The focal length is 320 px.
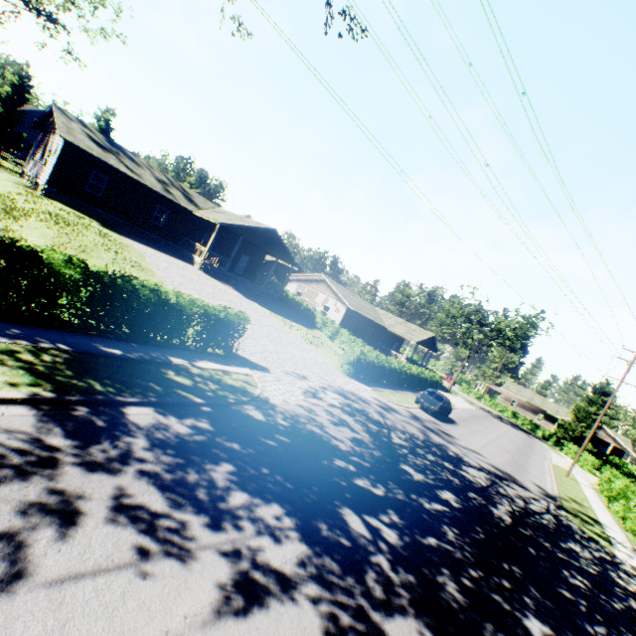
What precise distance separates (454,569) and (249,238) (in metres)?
27.5

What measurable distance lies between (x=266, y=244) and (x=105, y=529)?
28.8 meters

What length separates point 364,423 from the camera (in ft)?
44.4

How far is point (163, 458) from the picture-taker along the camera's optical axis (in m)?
5.84

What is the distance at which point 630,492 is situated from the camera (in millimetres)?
19578

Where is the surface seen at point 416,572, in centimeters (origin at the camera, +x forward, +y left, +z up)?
(621, -193, -498)

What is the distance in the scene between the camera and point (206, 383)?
9539 mm

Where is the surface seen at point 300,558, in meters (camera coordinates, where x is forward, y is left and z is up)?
(5.18, 0.28, -3.92)

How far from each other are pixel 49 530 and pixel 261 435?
4953 millimetres

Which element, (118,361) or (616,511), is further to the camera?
(616,511)

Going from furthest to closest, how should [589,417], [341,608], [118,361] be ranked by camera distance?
[589,417] > [118,361] > [341,608]

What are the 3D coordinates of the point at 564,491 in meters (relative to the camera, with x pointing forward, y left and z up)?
(20.16, -15.65, -10.99)

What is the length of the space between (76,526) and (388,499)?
6945 mm

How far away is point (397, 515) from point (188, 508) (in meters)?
5.24

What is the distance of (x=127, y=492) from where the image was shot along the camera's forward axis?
15.7 feet

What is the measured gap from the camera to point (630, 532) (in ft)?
60.6

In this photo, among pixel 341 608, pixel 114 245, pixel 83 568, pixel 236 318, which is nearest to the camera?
pixel 83 568

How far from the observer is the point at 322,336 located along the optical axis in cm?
3331

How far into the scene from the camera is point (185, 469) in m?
5.84

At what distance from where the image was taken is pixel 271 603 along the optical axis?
4246 millimetres

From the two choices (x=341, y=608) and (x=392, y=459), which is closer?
(x=341, y=608)

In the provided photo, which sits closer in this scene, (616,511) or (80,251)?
(80,251)

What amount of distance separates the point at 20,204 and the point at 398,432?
22.9 m
